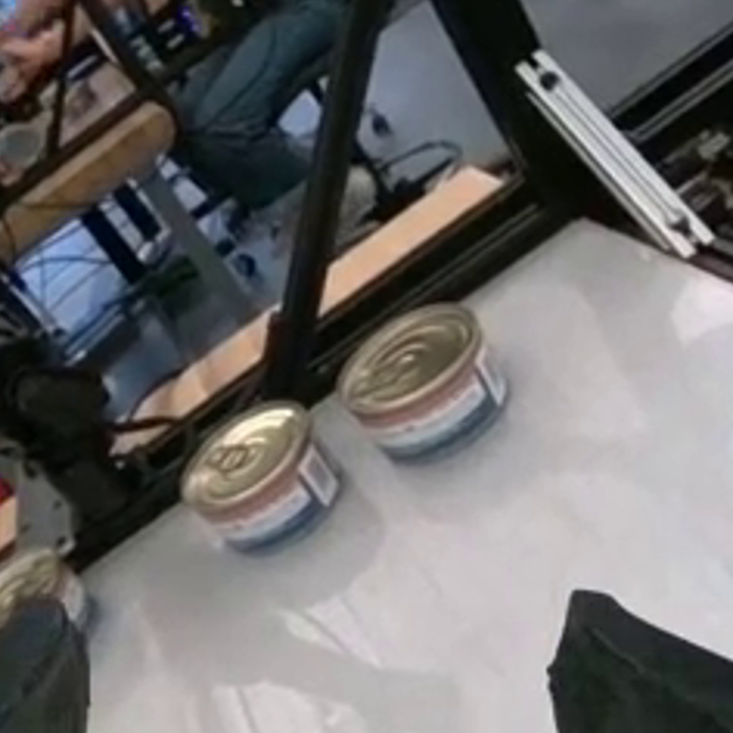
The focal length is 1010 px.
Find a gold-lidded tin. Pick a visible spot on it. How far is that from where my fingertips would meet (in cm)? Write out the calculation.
Where the fingertips would meet: at (318, 652), depth ≈ 11.0 cm
Gold-lidded tin: at (417, 383), depth ≈ 52.6 cm
Forward = object depth - fingertip depth = 52.6 - 11.0 = 41.6 cm
Right of the fingertips ≈ 9.1 cm
Down from the fingertips ≈ -6.8 cm
Distance = √(forward² + right² + down²) = √(41.6² + 9.1² + (-6.8)²) = 43.1 cm
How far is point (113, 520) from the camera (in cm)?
68.3
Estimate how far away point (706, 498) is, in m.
0.414
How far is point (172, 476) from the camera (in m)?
0.680
